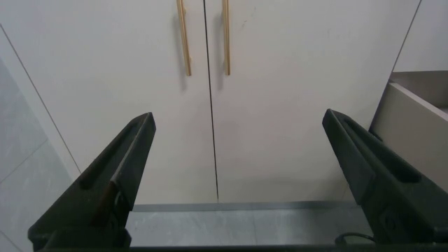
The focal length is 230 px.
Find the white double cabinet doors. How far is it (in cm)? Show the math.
Position in the image: (281, 105)
Edge pixels: (43, 102), (378, 102)
Span in pixels = 378 - 43 = 335 px
True span ≈ 75.6 cm
Distance from the camera = focal length · true span / span in pixels = 230 · 75.6 / 335 = 51.9 cm
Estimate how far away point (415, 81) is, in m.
0.523
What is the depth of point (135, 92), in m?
0.490
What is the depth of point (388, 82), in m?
0.498
